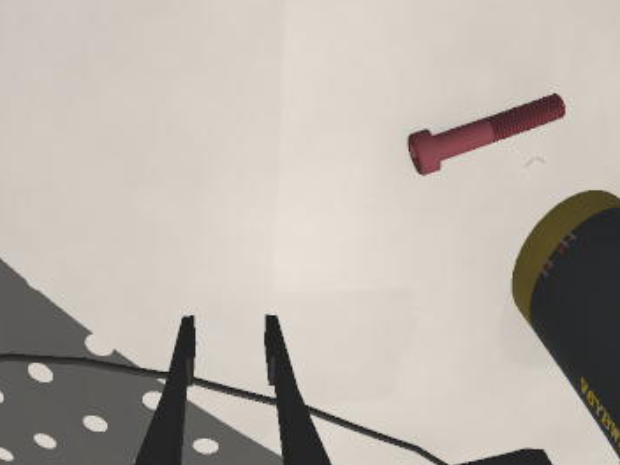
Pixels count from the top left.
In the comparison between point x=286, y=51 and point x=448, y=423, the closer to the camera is point x=286, y=51.
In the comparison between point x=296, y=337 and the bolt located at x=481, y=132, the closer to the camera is the bolt located at x=481, y=132.
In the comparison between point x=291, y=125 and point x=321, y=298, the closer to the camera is point x=291, y=125.
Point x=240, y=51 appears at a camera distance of twelve centimetres.
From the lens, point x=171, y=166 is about fourteen centimetres away.
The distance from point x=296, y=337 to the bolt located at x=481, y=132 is nine centimetres.
